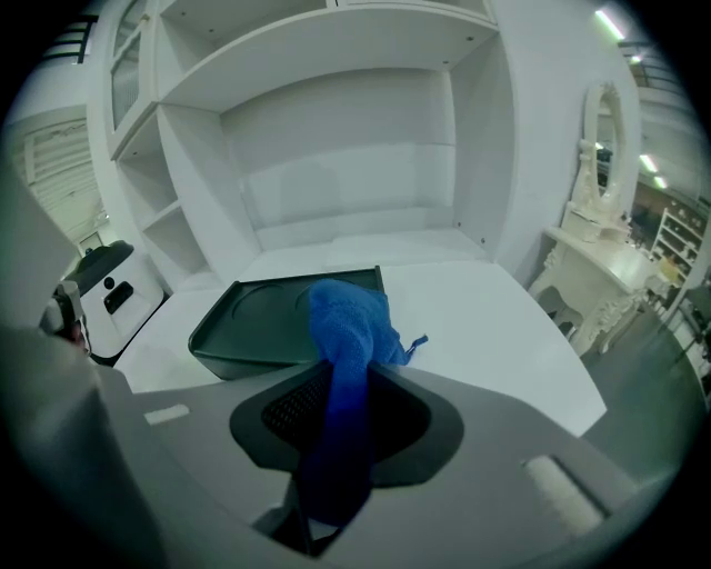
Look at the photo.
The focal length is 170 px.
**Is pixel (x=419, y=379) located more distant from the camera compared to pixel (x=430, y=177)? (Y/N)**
N

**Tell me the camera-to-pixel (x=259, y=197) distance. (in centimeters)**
50.9 centimetres

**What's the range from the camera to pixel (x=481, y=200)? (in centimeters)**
33.8 centimetres

